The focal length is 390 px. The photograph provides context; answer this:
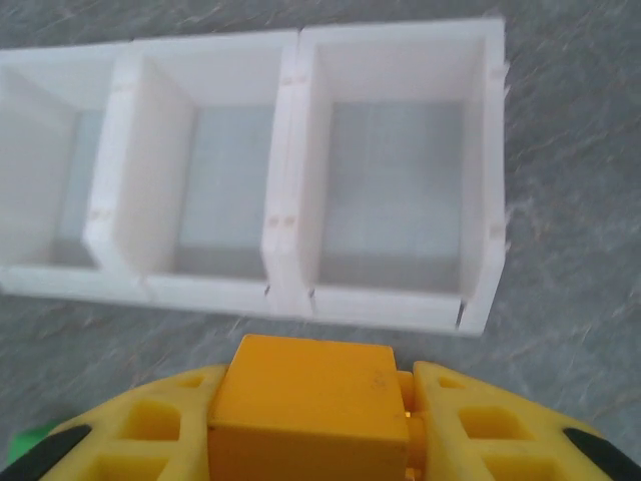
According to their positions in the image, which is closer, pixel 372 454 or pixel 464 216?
pixel 372 454

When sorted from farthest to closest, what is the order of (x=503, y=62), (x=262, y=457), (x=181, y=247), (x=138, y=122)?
(x=181, y=247), (x=138, y=122), (x=503, y=62), (x=262, y=457)

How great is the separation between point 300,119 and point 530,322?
201 millimetres

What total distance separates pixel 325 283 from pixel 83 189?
23.6 cm

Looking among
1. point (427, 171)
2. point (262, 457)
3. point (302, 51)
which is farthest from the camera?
point (427, 171)

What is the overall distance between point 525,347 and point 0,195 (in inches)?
15.74

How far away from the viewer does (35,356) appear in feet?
1.084

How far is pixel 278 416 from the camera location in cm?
6.6

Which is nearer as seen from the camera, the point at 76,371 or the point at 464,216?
the point at 464,216

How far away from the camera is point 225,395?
0.074 metres

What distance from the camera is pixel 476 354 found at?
0.869 feet

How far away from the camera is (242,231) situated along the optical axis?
31.1 cm

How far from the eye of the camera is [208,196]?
32.1 centimetres

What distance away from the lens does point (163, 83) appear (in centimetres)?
28.8

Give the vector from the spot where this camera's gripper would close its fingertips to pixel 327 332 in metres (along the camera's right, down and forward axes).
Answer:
(0.001, 0.034, 0.194)

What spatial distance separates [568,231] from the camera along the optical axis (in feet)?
0.877

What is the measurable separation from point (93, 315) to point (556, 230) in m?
0.366

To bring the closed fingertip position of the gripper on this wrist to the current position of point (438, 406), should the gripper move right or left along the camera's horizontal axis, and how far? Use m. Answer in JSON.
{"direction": "right", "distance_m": 0.020}

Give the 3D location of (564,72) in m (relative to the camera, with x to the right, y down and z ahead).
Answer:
(0.177, -0.122, 0.287)

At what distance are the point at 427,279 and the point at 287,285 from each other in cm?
10.2

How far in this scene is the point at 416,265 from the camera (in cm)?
28.0

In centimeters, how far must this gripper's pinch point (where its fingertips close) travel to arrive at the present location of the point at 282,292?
15.3

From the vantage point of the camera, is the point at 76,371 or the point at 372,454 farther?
the point at 76,371

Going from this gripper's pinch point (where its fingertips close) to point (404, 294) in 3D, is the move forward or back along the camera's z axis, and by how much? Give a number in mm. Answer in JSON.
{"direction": "forward", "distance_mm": 145}

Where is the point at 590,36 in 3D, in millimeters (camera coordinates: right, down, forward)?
(197, -149, 288)

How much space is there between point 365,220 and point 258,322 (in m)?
0.111

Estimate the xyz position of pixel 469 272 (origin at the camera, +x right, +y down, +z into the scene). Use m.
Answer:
(0.087, 0.021, 0.236)
